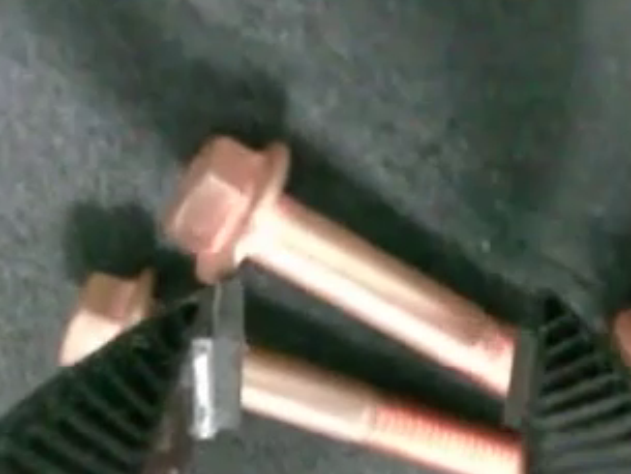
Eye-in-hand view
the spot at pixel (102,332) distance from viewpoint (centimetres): 14
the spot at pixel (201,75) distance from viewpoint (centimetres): 12
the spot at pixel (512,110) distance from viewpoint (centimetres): 12
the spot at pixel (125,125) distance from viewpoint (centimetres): 13
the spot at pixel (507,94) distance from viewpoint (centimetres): 12
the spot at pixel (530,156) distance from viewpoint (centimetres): 12
